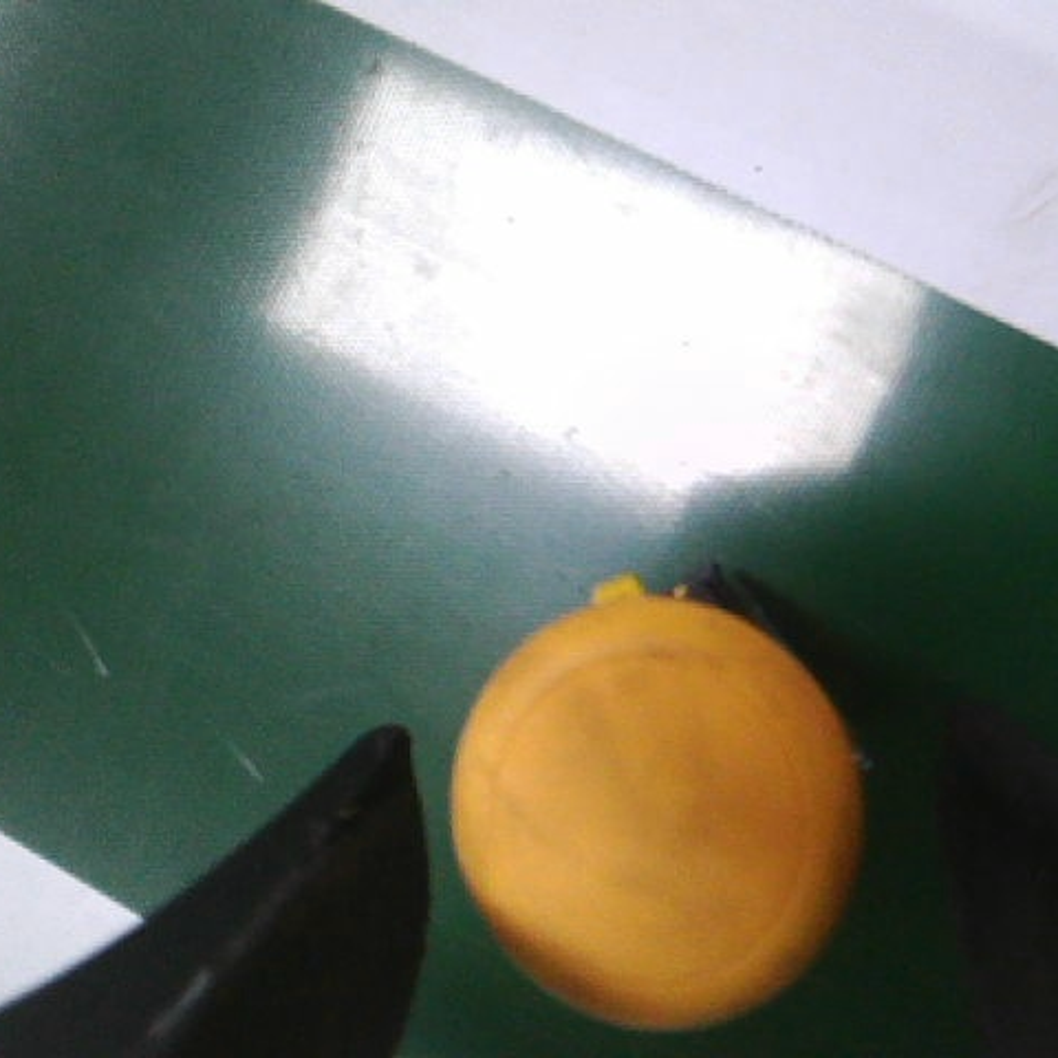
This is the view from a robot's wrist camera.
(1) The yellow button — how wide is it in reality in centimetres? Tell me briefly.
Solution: That'd be about 4.3 cm.
